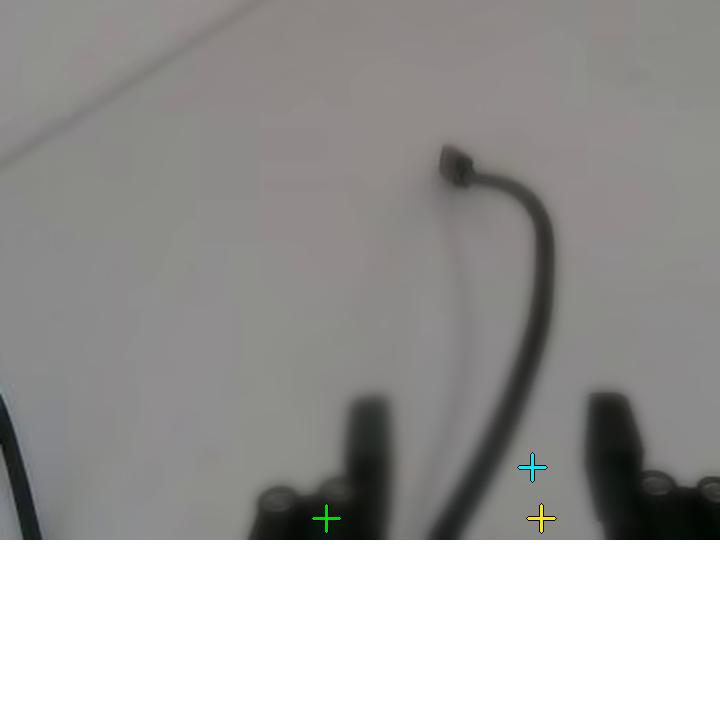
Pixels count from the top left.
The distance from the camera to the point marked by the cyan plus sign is 9.1in.
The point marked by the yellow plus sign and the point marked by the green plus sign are 3.8in apart.
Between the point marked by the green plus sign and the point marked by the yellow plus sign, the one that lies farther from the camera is the point marked by the yellow plus sign.
